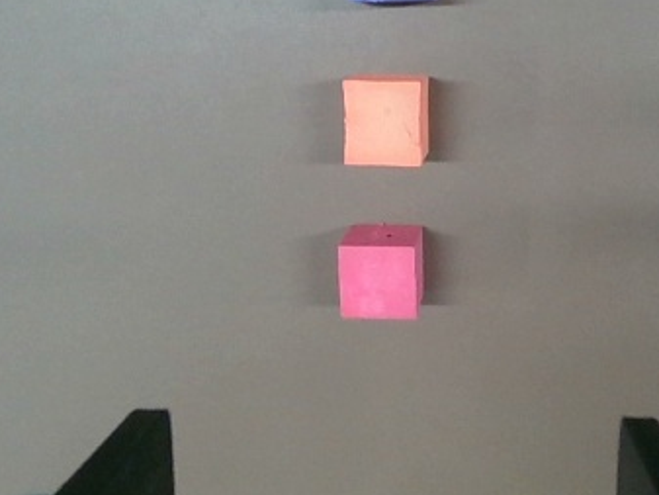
1. If the orange block @ column 388, row 120 were slid to the pinkish-red cube @ column 380, row 272, which way would it move in the image, down or up? Return JSON.
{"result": "down"}
2. Would the pinkish-red cube @ column 380, row 272 be narrow enough to fit between fingers spread 2.9 centimeters apart? Return JSON.
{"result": false}
3. Does the orange block @ column 388, row 120 measure over 10 centimeters across? Return JSON.
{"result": false}
